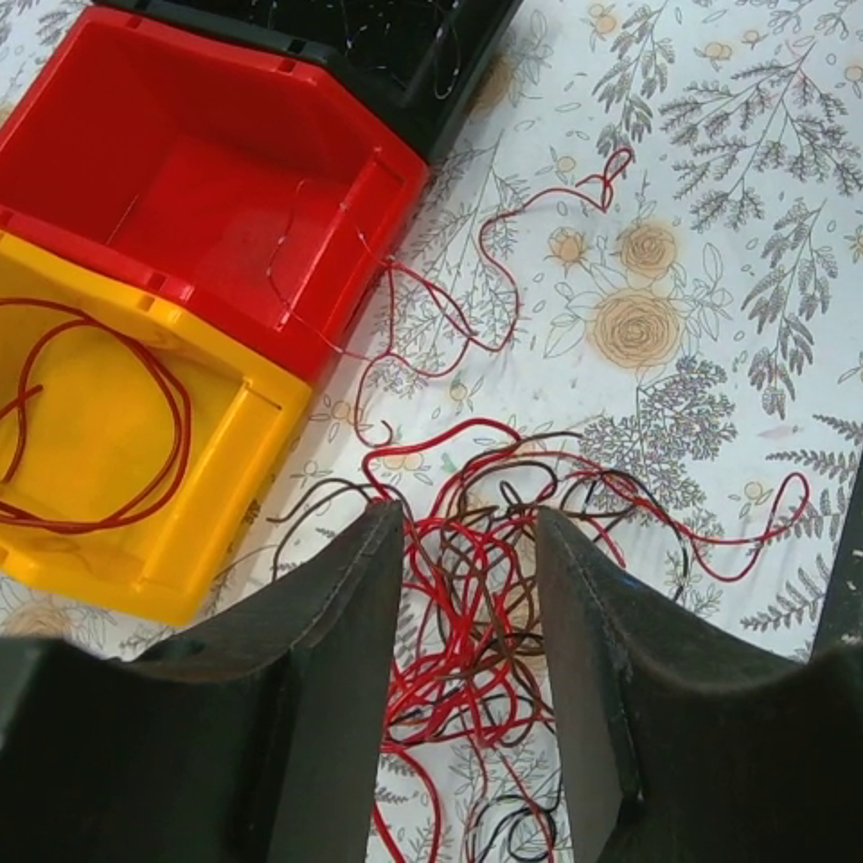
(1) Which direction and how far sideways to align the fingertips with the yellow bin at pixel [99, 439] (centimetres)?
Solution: Close to 19.3 centimetres to the left.
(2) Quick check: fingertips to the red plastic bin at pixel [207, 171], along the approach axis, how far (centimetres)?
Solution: Roughly 28.5 centimetres.
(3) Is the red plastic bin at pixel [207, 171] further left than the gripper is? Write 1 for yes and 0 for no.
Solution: 1
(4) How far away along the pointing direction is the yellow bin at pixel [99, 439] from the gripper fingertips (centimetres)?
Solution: 14.7 centimetres more.
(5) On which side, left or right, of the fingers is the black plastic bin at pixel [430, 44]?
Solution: Left, no doubt.
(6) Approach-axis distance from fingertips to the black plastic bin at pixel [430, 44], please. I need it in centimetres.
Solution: Roughly 28.0 centimetres.
